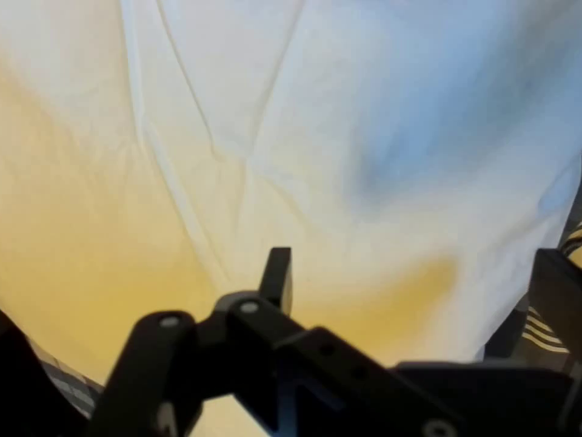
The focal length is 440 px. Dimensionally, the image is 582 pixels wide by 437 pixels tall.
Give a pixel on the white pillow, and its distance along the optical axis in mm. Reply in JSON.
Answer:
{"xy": [309, 152], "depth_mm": 206}

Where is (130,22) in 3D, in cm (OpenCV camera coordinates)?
(-7.7, -9.5, 22.3)

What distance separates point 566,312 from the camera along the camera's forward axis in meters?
0.131

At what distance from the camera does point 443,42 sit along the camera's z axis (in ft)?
0.613

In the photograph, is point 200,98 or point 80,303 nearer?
point 200,98

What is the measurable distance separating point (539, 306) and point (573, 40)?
121 mm

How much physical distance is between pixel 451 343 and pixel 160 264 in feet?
0.546

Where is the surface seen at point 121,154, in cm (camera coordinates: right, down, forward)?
(-8.9, -3.4, 24.2)

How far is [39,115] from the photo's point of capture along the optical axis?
0.261 meters

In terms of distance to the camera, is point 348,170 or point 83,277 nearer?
point 348,170

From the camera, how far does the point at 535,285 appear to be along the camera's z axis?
0.152 m

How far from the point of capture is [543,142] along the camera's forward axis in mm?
195

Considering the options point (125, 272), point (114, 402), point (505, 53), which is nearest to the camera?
point (114, 402)

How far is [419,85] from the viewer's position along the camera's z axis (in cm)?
19.1

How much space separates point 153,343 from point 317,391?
0.042 meters

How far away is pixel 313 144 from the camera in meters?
0.205

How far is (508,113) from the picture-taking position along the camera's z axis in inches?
7.52
